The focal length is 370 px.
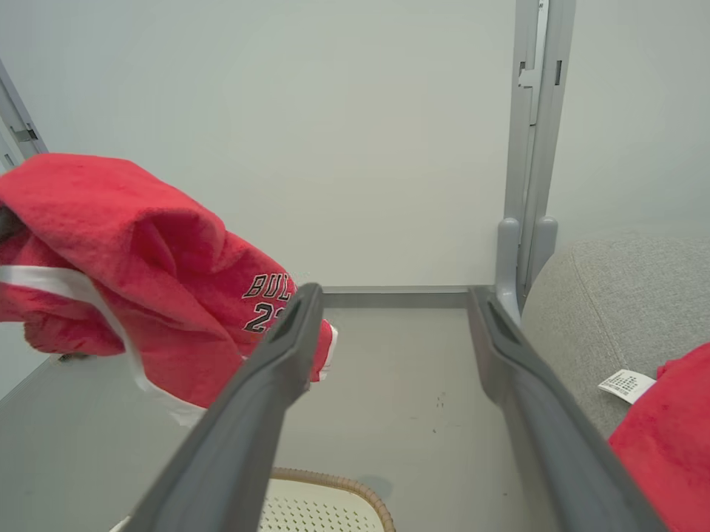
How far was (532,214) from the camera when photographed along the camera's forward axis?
2.157 feet

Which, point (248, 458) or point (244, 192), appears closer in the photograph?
point (248, 458)

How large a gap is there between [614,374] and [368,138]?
0.53m

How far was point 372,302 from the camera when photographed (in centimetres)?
89.6

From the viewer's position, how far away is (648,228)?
14.87 inches

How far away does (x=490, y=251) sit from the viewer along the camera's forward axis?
2.361 feet

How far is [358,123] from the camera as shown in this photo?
0.64 metres

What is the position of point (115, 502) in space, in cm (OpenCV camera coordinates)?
(-38.1, 37.7, 58.6)

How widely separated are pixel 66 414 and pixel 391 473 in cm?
67.9

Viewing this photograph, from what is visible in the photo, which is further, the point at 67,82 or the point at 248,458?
the point at 67,82

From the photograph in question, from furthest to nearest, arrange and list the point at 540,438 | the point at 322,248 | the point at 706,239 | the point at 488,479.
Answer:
the point at 322,248 > the point at 488,479 > the point at 706,239 > the point at 540,438

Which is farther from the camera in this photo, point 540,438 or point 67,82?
point 67,82

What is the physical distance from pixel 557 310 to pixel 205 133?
0.68m

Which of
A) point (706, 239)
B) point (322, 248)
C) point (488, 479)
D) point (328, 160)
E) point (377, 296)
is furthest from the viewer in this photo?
point (377, 296)

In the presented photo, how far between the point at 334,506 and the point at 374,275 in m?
0.47

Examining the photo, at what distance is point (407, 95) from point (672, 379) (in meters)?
0.54

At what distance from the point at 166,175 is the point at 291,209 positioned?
0.895ft

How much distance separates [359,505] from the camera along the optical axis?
1.287ft

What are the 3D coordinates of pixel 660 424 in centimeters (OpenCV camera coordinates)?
(18.7, 9.8, 20.5)

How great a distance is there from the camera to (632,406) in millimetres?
224

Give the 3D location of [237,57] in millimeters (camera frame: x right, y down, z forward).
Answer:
(-200, -356, 624)

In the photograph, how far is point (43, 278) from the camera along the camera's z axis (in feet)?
0.61

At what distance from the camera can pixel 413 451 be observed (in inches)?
22.24
